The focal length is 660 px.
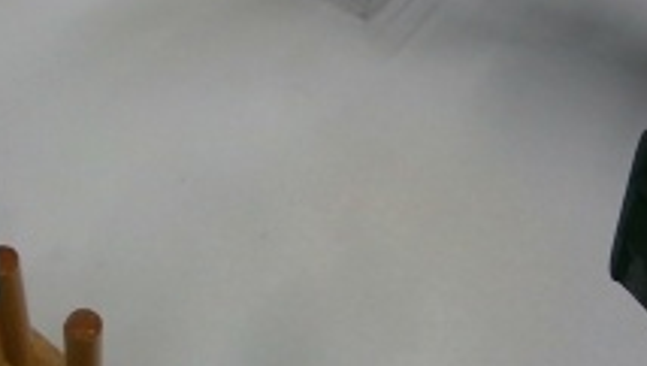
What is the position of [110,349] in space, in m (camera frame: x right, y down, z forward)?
(-0.079, 0.061, 0.239)

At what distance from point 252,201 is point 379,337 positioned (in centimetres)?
8.2

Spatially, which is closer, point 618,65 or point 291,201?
point 291,201

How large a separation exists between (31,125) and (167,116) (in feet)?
0.22

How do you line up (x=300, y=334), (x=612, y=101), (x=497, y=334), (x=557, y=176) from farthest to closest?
(x=612, y=101), (x=557, y=176), (x=497, y=334), (x=300, y=334)

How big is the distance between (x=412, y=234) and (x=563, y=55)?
0.658ft

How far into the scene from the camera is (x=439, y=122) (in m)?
0.37

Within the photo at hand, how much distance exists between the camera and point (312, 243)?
29.3cm

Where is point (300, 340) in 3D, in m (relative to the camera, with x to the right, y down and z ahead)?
(-0.010, 0.061, 0.261)

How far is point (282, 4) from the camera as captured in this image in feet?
1.35

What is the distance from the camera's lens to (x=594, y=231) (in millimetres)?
336

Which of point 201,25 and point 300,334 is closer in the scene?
point 300,334

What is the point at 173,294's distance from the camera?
0.852 ft

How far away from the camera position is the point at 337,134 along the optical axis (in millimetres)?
343

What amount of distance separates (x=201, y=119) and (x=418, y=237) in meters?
0.12

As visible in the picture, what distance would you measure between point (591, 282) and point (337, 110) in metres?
0.14

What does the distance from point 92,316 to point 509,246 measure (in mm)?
208

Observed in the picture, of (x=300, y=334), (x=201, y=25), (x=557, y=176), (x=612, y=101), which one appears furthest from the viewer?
(x=612, y=101)

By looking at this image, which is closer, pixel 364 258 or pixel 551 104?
pixel 364 258

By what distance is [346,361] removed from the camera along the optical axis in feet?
0.85

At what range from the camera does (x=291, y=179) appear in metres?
0.32

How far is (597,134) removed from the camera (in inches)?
15.32

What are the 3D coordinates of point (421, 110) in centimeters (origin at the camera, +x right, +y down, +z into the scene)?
(5.3, -4.1, 37.0)
